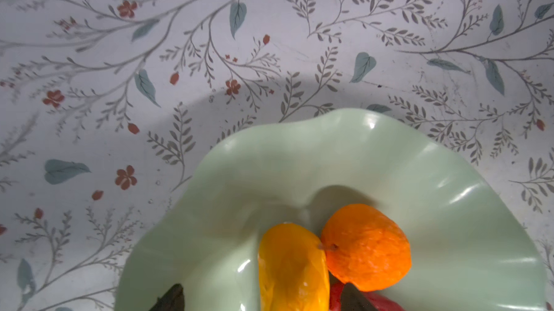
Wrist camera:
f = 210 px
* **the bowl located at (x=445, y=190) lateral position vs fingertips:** right 11.2 centimetres
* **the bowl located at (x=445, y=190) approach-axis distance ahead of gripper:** 4.5 centimetres
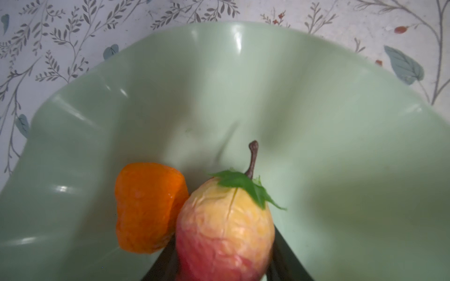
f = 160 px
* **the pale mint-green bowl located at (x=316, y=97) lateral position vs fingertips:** right 4.3 centimetres
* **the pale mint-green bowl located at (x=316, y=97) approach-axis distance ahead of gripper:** 1.1 centimetres
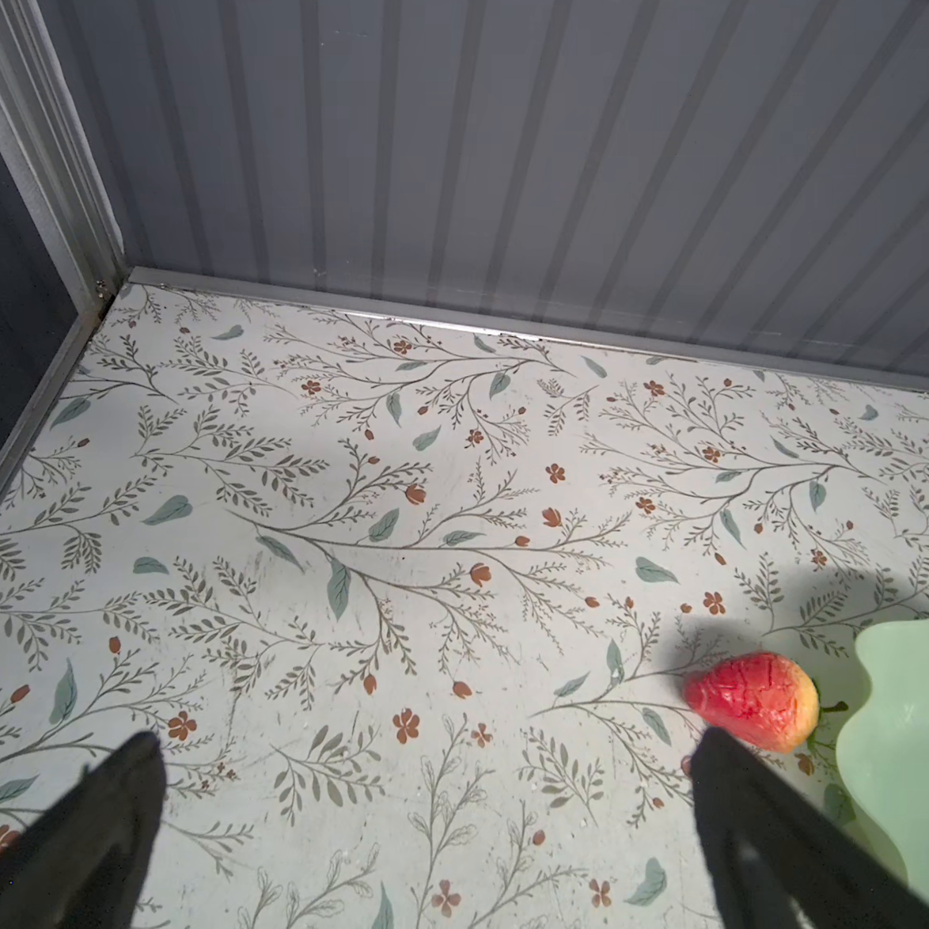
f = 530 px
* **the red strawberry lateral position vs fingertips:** right 18.9 centimetres
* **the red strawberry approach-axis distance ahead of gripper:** 14.9 centimetres
